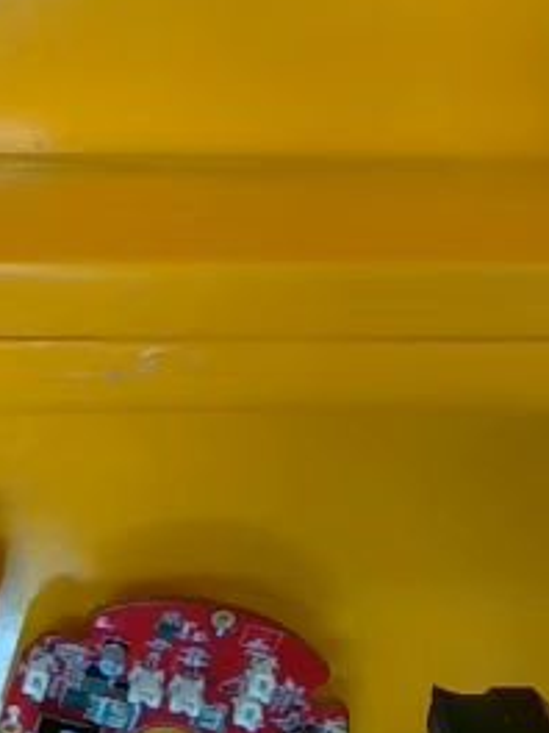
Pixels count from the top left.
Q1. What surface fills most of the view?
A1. Most of the view is a smooth yellow-orange surface with horizontal ridges.

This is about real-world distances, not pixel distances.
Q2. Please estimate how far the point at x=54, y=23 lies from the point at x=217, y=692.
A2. ~17.9 centimeters

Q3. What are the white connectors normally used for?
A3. Plugging in wires

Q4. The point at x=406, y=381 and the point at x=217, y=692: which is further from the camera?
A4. the point at x=217, y=692

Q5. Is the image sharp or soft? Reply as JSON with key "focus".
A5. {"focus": "soft"}

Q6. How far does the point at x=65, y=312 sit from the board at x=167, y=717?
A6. ~15.0 centimeters

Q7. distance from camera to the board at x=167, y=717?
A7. ~30.7 centimeters

